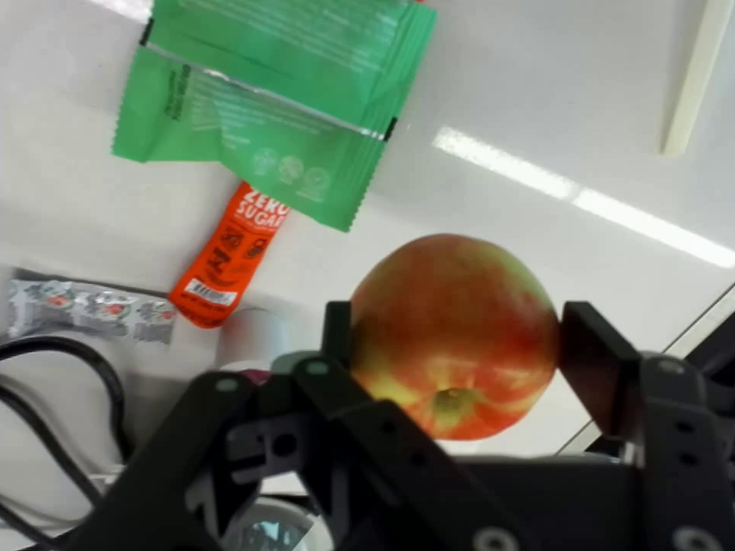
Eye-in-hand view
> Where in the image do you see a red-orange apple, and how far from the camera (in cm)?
(454, 329), 14.6 centimetres
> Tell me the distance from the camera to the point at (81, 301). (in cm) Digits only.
26.7
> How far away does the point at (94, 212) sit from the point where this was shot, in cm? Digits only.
24.4
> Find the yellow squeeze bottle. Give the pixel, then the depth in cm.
no yellow squeeze bottle in view
